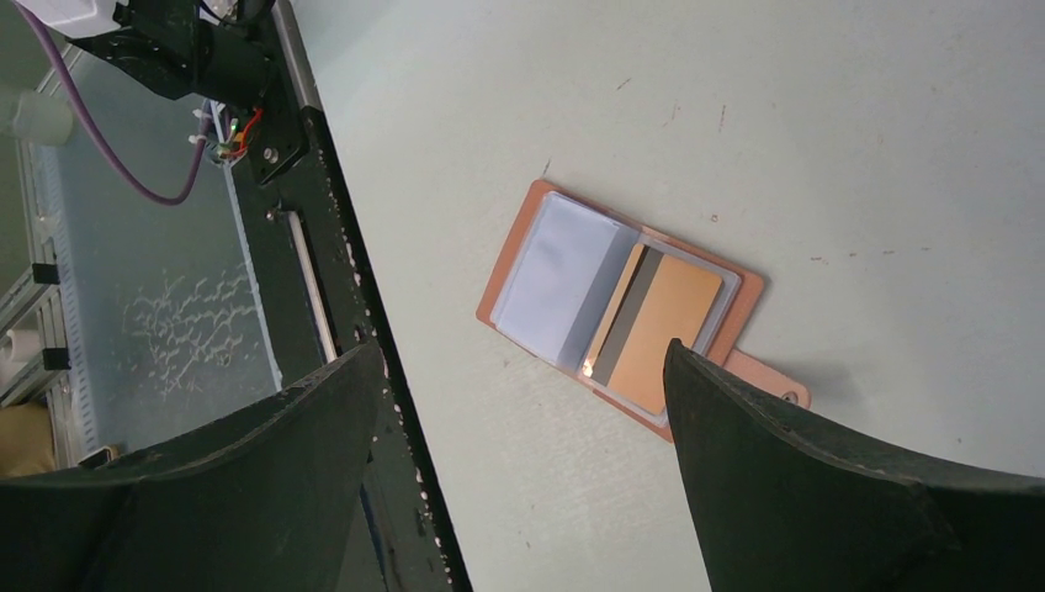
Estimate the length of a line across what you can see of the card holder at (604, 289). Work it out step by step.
True size ≈ 20.4 cm
Edge pixels: (496, 261), (808, 399)
Apparent size = √((808 − 496)² + (399 − 261)²) = 341 px
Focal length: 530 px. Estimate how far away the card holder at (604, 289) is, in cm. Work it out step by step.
Distance from the camera = focal length × true size / apparent size = 530 × 20.4 / 341 = 31.7 cm
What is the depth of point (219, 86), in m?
0.460
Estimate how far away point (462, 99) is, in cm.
39.5
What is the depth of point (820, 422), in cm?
9.2
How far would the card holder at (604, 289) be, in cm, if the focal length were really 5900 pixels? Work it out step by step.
Distance from the camera = focal length × true size / apparent size = 5900 × 20.4 / 341 = 353.0 cm
